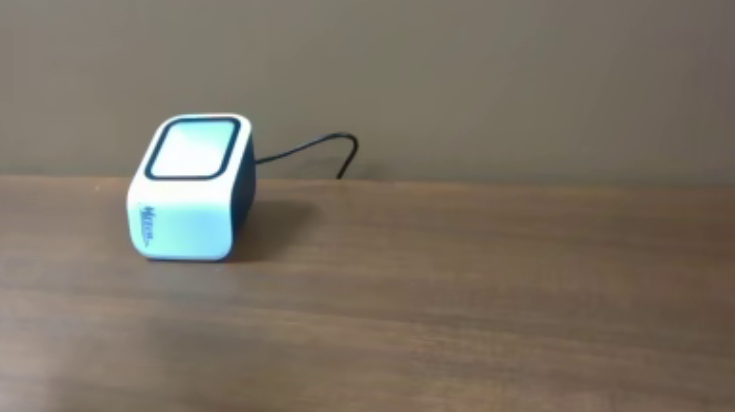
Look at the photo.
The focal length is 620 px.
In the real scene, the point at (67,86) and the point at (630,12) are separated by 55.5 centimetres, point to point.
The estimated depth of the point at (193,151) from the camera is 51.9 centimetres.
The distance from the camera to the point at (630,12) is 55.6 centimetres.
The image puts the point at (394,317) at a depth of 42.4 centimetres.
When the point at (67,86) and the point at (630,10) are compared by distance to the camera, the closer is the point at (630,10).
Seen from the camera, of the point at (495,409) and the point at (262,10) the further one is the point at (262,10).
